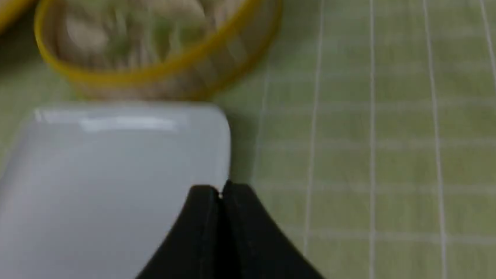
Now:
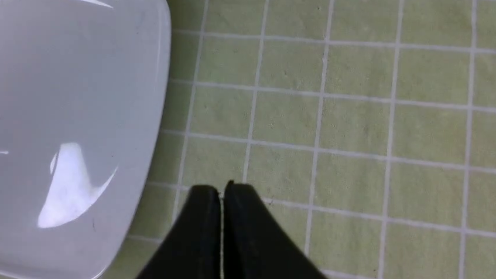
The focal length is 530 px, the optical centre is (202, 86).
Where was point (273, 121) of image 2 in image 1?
[328, 216]
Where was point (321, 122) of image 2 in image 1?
[374, 214]
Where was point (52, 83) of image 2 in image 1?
[123, 195]
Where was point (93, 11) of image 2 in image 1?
[163, 133]
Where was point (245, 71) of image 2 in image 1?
[298, 174]
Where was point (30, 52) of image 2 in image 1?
[105, 171]
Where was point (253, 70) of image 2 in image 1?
[306, 172]
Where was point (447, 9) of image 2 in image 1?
[476, 112]
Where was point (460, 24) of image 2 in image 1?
[490, 123]
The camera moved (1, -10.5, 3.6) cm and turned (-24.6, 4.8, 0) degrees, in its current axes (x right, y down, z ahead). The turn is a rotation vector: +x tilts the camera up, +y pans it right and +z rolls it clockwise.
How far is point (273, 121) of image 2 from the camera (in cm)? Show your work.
In image 1: (328, 216)
Lens distortion: small
With the camera's turn undone = (328, 216) rotated by (24.6, -4.8, 0) degrees = (280, -16)
Parallax in y = -16 - 121 = -137 px
Pixels from centre = -16 - 86 = -102 px
Depth = (focal length * move down - pixels from centre * move ahead) / parallax = (530 * (-10.5) - (-102) * 3.6) / (-137) = (-5565 - (-367.2)) / (-137) = -5197.8 / (-137) = 37.9 cm
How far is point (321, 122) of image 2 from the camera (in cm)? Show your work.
In image 1: (374, 214)
Lens distortion: small
With the camera's turn undone = (374, 214) rotated by (24.6, -4.8, 0) degrees = (324, -18)
Parallax in y = -18 - 122 = -140 px
Pixels from centre = -18 - 86 = -104 px
Depth = (focal length * move down - pixels from centre * move ahead) / parallax = (530 * (-10.5) - (-104) * 3.6) / (-140) = (-5565 - (-374.4)) / (-140) = -5190.6 / (-140) = 37.1 cm
